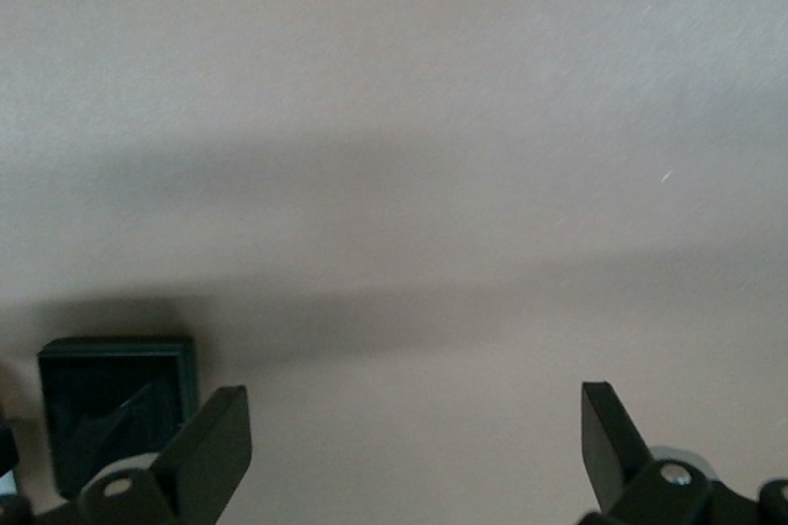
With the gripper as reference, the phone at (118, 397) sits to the left.
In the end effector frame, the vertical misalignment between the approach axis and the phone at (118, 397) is 6 centimeters down.
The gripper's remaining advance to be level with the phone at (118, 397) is 11 centimeters.
